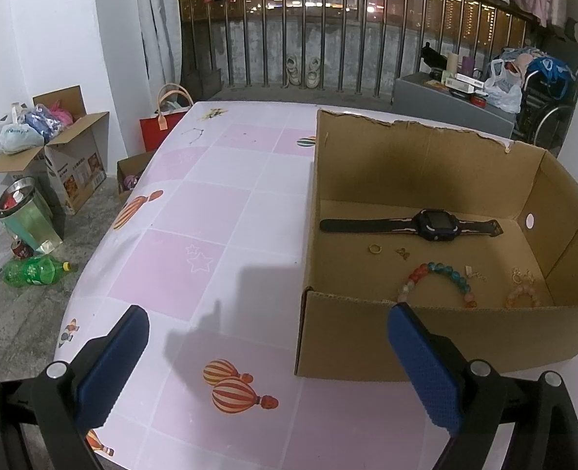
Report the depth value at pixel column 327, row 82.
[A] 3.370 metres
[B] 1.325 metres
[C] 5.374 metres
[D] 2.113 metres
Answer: [D]
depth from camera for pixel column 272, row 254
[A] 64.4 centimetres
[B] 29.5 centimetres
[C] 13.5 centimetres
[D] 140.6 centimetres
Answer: [B]
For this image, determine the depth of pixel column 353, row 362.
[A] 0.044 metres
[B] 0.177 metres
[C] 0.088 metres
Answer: [B]
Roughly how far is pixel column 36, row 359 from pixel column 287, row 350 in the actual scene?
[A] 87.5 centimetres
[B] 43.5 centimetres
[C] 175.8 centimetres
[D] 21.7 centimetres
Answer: [A]
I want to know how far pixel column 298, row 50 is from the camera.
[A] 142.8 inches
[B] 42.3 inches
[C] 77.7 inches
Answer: [C]
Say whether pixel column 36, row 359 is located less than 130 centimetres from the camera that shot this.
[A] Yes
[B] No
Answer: [A]
